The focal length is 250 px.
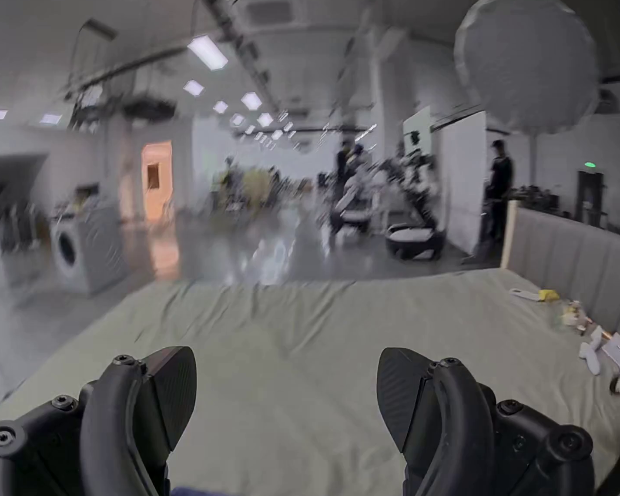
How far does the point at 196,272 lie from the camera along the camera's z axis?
2640 mm

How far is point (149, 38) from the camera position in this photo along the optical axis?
12.706ft

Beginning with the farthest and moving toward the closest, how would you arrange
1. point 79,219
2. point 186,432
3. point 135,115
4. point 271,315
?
point 135,115 > point 79,219 > point 271,315 > point 186,432

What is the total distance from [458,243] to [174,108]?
794.3 cm

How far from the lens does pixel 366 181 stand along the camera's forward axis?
4.12 metres

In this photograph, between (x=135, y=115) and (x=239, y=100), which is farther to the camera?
(x=239, y=100)

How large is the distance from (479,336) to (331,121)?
7.74 metres

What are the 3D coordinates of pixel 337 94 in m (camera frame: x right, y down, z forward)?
(0.959, -4.855, 6.863)

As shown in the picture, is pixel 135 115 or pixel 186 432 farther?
pixel 135 115

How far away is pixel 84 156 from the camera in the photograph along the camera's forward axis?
475.2cm

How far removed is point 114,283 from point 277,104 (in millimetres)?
7119

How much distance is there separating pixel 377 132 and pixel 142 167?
6926 mm

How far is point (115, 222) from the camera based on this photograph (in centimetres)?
201.0

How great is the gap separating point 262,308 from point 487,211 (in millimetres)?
4126

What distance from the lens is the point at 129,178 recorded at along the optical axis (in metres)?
6.11

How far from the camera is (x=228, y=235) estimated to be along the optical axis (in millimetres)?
4429

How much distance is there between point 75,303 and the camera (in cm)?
158.0

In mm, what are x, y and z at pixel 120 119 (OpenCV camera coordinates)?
(-5840, -4009, 5469)

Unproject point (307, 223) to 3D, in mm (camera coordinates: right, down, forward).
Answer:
(-44, -522, 5343)

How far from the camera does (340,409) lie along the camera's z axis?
0.47 m

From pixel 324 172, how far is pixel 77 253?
6.75m

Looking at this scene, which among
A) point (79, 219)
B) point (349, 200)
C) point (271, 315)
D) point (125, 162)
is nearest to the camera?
point (271, 315)

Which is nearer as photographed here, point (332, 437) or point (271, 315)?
point (332, 437)
